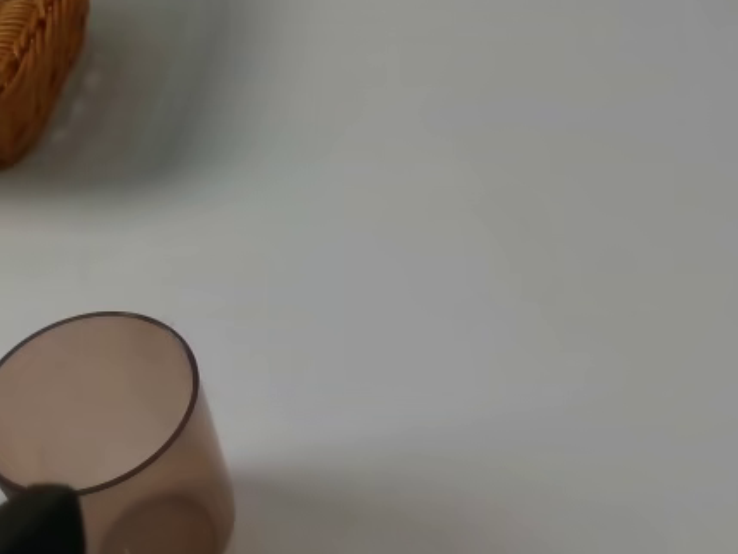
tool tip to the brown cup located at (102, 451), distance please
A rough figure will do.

Something like 12 in.

